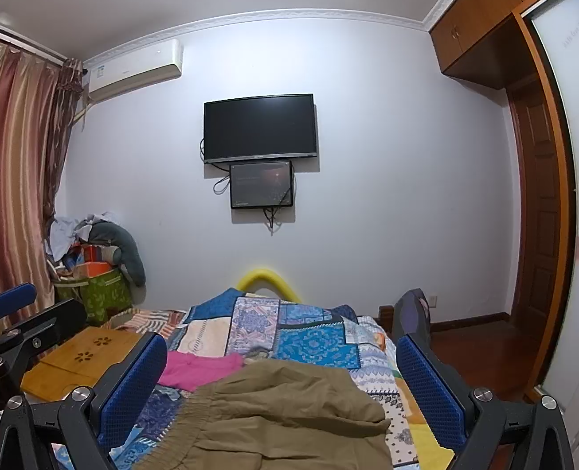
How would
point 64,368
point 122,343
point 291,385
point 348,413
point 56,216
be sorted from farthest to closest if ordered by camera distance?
point 56,216
point 122,343
point 64,368
point 291,385
point 348,413

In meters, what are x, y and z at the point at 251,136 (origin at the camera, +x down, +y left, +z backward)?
(-0.624, 0.232, -1.638)

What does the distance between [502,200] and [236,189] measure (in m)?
2.054

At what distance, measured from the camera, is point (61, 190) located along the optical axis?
1.673m

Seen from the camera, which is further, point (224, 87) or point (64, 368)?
point (224, 87)

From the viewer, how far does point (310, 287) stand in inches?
70.13

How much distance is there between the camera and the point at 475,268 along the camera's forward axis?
177.3 centimetres

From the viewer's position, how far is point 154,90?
66.26 inches

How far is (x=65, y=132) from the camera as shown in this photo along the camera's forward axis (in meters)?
1.583

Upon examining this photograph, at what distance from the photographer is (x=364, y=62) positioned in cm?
165.3

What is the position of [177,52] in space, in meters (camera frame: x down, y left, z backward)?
(-1.365, 0.795, -1.569)

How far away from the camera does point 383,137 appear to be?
5.577 ft

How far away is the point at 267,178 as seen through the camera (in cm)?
166.0

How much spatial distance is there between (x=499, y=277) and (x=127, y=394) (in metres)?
2.509

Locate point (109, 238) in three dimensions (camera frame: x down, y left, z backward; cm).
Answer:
(-0.2, 122.4, -158.2)

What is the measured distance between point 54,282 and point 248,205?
56.94 inches

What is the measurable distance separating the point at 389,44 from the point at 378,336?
80.53 inches

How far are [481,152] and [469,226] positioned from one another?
1.999 feet

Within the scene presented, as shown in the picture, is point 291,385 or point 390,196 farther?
point 390,196

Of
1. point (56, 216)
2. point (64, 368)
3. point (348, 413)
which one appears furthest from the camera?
point (56, 216)

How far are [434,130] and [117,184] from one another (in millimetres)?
2343

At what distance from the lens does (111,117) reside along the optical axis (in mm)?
1697

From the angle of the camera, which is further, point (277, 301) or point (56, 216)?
point (56, 216)
